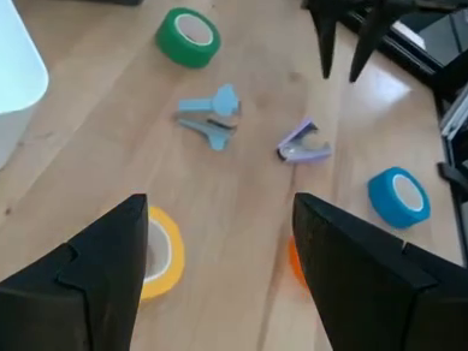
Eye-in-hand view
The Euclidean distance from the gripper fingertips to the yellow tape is 0.149 m.
